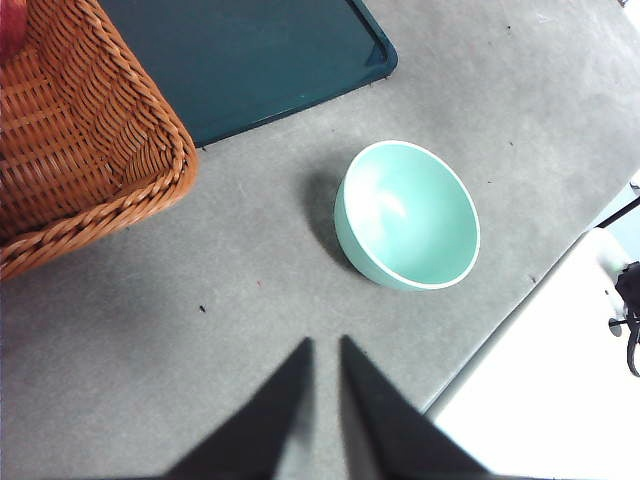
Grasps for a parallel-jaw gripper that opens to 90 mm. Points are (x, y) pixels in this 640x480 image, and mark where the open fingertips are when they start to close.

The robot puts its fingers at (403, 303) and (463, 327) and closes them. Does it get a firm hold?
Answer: No

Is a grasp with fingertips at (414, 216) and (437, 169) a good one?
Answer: Yes

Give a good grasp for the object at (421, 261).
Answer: [[381, 319], [393, 264]]

